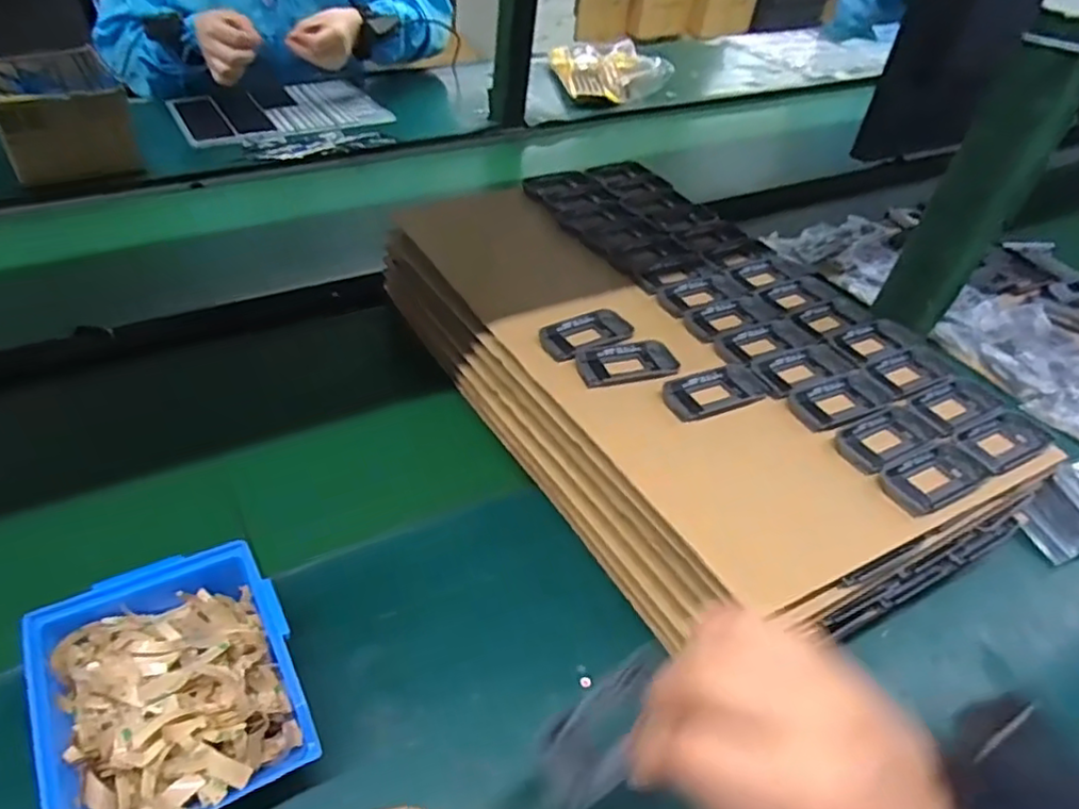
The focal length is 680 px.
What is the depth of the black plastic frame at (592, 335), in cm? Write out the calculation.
Edge pixels: (543, 348), (626, 320)
Actual span ≈ 7.0 cm
Span in the image = √((626 - 543)² + (348 - 320)²) = 88 px
Distance = focal length · actual span / span in the image = 680 · 7.0 / 88 = 54.1 cm
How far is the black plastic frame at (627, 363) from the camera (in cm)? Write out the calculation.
Edge pixels: (577, 372), (674, 357)
Actual span ≈ 7.5 cm
Span in the image = √((674 - 577)² + (372 - 357)²) = 98 px
Distance = focal length · actual span / span in the image = 680 · 7.5 / 98 = 52.0 cm
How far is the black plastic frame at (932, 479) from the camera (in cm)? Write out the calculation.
Edge pixels: (893, 500), (973, 459)
Actual span ≈ 5.9 cm
Span in the image = √((973 - 893)² + (500 - 459)²) = 90 px
Distance = focal length · actual span / span in the image = 680 · 5.9 / 90 = 44.6 cm
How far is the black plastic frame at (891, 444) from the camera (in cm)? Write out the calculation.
Edge pixels: (846, 459), (918, 417)
Actual span ≈ 5.8 cm
Span in the image = √((918 - 846)² + (459 - 417)²) = 83 px
Distance = focal length · actual span / span in the image = 680 · 5.8 / 83 = 47.5 cm
